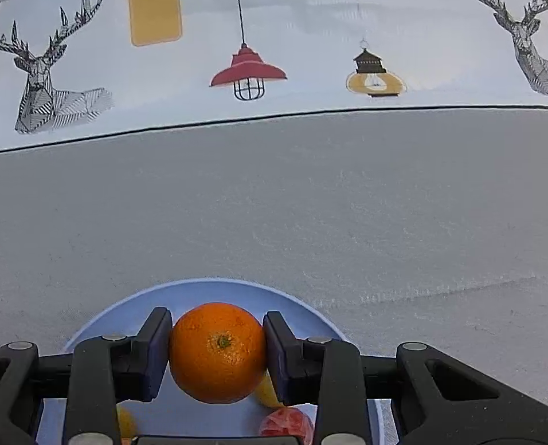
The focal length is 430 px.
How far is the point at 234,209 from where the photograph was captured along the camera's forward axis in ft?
1.123

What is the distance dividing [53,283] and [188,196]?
13.2cm

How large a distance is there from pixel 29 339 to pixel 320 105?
341 millimetres

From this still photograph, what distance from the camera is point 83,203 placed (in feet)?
1.161

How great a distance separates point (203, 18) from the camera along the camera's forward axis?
44.7cm

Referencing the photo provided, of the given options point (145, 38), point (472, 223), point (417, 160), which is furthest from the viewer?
point (145, 38)

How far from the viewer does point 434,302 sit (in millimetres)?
281

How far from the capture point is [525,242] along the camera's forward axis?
0.309m

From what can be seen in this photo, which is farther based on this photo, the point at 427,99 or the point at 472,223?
the point at 427,99

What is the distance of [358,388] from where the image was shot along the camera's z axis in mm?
77

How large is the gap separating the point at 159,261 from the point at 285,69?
259 mm

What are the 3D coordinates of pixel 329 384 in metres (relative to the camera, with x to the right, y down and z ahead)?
(0.011, 0.032, 0.079)

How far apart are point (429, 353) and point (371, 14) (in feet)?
1.503

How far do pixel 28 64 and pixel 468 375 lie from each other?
55.6cm

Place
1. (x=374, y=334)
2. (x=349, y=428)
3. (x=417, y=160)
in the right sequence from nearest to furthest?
(x=349, y=428), (x=374, y=334), (x=417, y=160)

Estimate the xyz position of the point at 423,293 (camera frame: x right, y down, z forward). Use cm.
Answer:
(10.6, 4.9, 28.7)

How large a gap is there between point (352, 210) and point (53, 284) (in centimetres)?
24.3

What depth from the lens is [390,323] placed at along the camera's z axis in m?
0.274

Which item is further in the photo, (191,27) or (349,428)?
(191,27)

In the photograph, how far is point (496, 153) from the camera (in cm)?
37.6

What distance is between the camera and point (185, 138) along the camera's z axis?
40.1 cm

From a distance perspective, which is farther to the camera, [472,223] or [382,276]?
[472,223]

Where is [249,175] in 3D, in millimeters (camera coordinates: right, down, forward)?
(-21, -40, 366)
